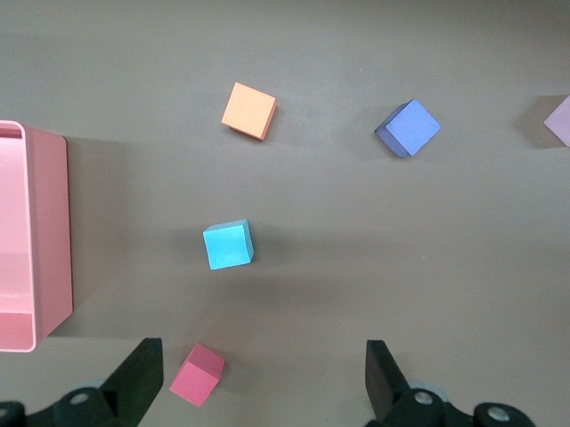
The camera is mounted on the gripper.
Camera distance of the surface at (310,155)? In cm, please. It's about 55.6 centimeters away.
how far away is the surface at (161,89) from the camera in this shot
In cm, please. Estimated at 53.7 centimeters.
What's the camera depth reading for the surface at (417,302)? In cm, please. The camera is 59.6 centimeters from the surface at (417,302).
Find the distance between the surface at (417,302) and the surface at (69,60). In cm, please. Just about 68.6 centimeters.
What is the Euclidean distance between the surface at (297,181) and the surface at (32,37)? In cm, please. Estimated: 46.0 centimeters.
Give me the range from the camera to the surface at (32,37). In cm, please. 52.3 centimeters, roughly.
What is the distance between the camera and the surface at (195,245)? In cm, please. It's roughly 57.5 centimeters from the lens.
